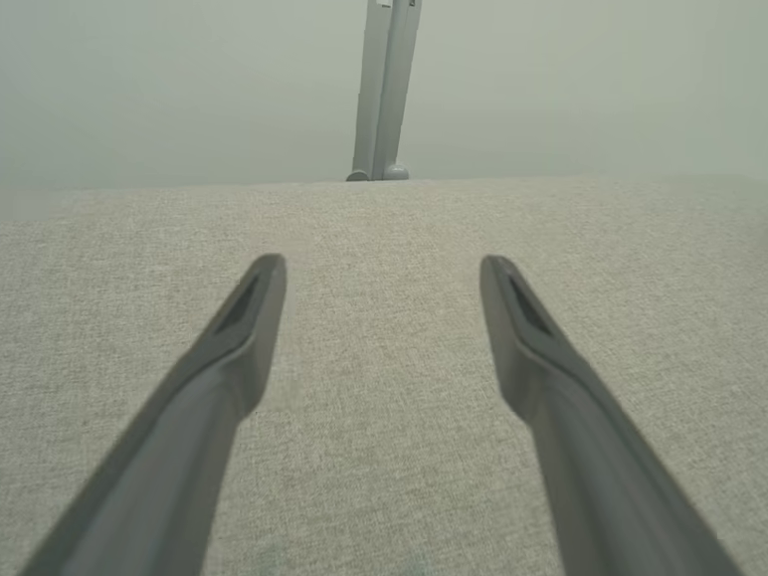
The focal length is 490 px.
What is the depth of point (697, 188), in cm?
46.6
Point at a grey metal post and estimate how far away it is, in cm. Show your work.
Location: (388, 41)
Endpoints: (364, 38), (415, 44)
Apparent size = sqrt((415 - 364)^2 + (44 - 38)^2) = 51 px
Real size ≈ 7.0 cm
Depth = focal length * real size / apparent size = 490 * 7.0 / 51 = 67.3 cm
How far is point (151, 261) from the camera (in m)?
0.266
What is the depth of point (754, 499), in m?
0.191
